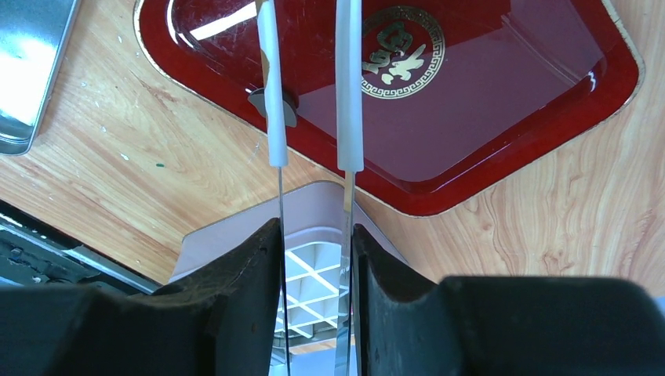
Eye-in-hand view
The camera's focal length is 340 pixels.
Operator: If a marble started at the metal tray at pixel (x=35, y=19) and rolled straight toward the left edge of the photo, would it cross the photo's centre line?
Robot: No
Operator: If this photo were rotated 360 degrees, which side would the metal tray at pixel (x=35, y=19) be on, right or left?
Robot: Left
